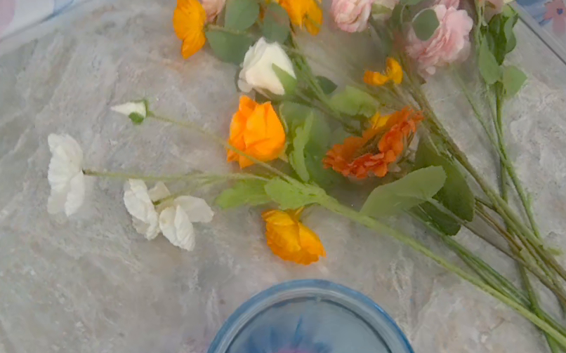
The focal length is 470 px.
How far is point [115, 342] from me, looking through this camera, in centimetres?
39.1 centimetres.

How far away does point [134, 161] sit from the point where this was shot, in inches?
18.0 inches.

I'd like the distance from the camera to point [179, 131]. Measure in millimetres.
478 millimetres.

